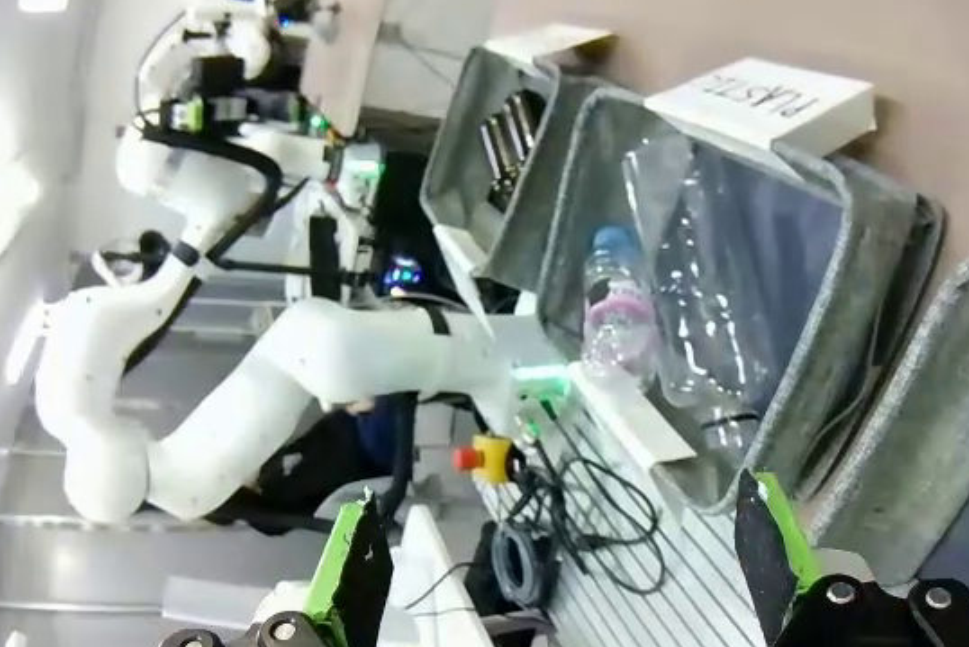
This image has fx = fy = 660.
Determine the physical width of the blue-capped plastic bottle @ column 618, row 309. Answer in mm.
49 millimetres
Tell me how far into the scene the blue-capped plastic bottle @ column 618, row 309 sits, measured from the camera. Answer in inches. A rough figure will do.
19 inches
